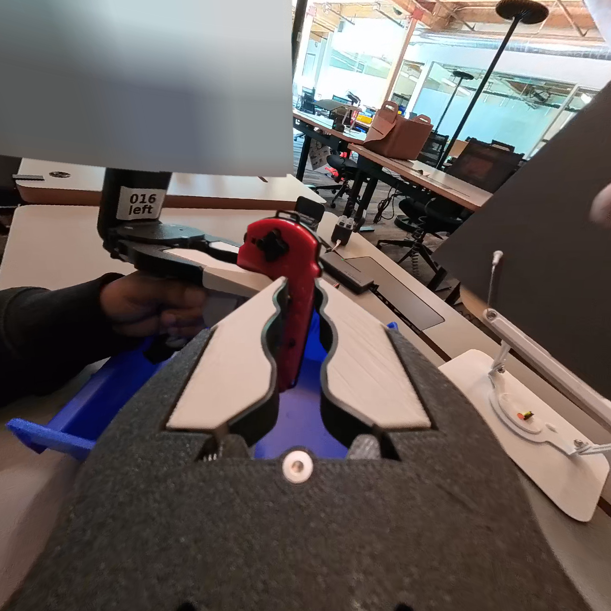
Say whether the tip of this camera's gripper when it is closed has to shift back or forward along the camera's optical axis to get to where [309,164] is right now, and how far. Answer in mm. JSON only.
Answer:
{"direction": "forward", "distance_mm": 4208}

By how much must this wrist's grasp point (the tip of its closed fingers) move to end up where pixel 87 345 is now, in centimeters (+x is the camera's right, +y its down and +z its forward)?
(-20.5, 5.2, 8.8)

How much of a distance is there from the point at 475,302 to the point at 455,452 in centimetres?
36.7

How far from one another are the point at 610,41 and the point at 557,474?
5.801 metres

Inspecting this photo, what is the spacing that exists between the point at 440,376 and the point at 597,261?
0.354 metres

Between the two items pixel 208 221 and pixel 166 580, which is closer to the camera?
pixel 166 580

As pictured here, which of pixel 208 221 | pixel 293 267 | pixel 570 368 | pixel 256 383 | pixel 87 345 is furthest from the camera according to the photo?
pixel 208 221

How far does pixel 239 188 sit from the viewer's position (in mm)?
767

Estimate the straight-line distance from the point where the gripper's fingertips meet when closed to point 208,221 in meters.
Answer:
0.547

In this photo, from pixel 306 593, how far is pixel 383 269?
0.669 m

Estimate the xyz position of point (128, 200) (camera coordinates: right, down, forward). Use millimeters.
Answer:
(-145, -87, 210)

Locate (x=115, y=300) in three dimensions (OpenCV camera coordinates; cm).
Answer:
(-16.6, -0.4, 22.5)

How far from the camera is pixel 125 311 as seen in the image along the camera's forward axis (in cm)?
22.6

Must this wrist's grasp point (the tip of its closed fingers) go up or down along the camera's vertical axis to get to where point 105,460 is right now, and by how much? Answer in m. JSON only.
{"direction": "down", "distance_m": 0.049}

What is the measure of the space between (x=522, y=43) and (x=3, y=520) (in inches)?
295.48

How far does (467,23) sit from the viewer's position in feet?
16.396

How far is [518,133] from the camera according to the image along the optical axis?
4676 mm

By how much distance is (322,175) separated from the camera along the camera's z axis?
410.0cm

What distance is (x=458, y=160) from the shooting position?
87.08 inches

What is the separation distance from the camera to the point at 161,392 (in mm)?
72

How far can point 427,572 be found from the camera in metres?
0.040

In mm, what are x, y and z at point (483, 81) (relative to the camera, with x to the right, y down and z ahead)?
(1652, -2070, 2374)

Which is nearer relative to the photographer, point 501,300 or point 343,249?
point 501,300

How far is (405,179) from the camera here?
1.856 m

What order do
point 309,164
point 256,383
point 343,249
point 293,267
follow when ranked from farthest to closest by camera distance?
point 309,164 > point 343,249 > point 293,267 > point 256,383

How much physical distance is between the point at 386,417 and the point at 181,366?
0.204 ft

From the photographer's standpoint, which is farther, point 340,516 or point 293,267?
point 293,267
